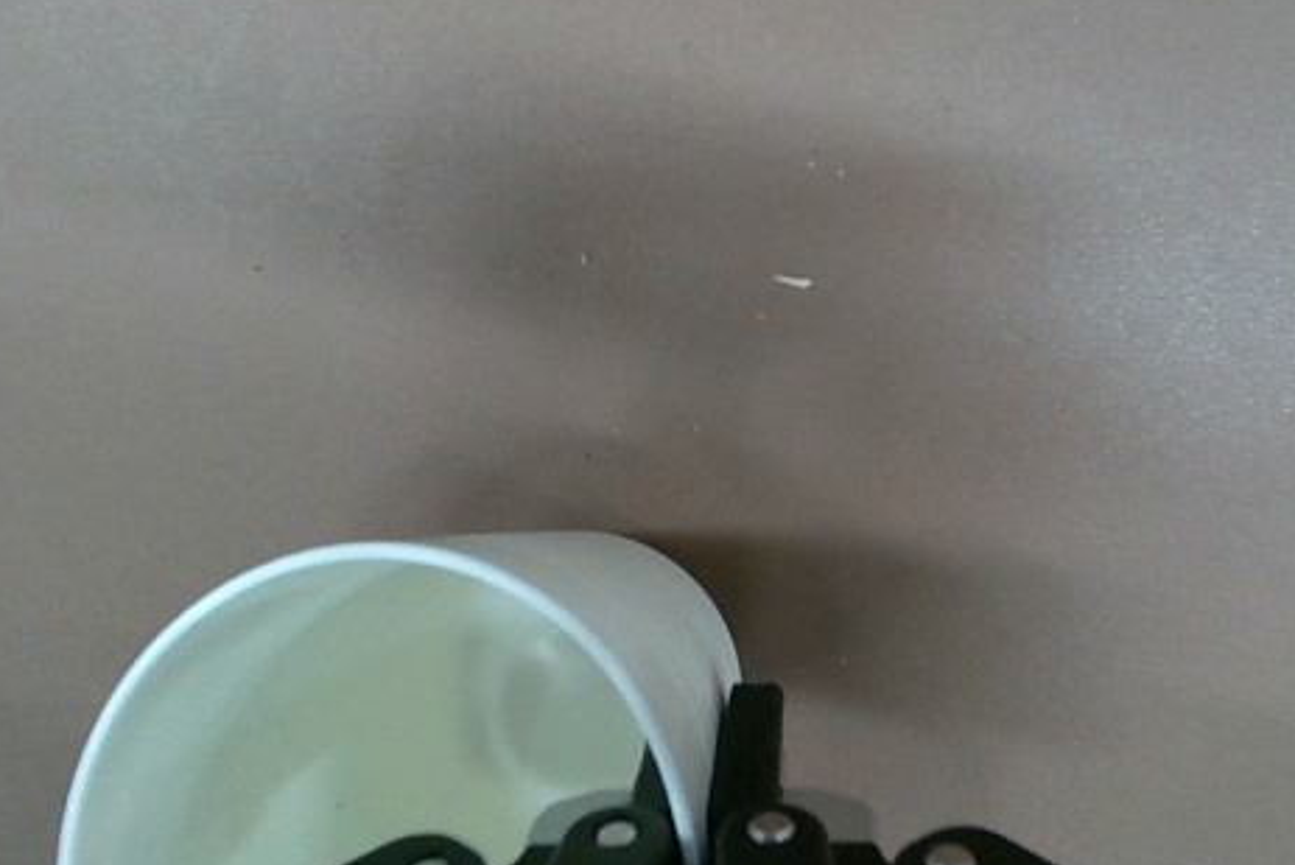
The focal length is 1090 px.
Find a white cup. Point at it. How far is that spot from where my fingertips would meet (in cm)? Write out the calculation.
Where the fingertips would meet: at (718, 740), depth: about 16.4 cm
White cup: at (370, 692), depth: about 17.6 cm
Forward = object depth - fingertip depth = 17.6 - 16.4 = 1.2 cm
Right of the fingertips: about -5.8 cm
Down from the fingertips: about -0.3 cm
Distance = sqrt(forward^2 + right^2 + down^2) = sqrt(1.2^2 + (-5.8)^2 + (-0.3)^2) = 5.9 cm
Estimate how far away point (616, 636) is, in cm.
13.2
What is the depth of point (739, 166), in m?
0.19
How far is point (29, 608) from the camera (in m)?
0.22
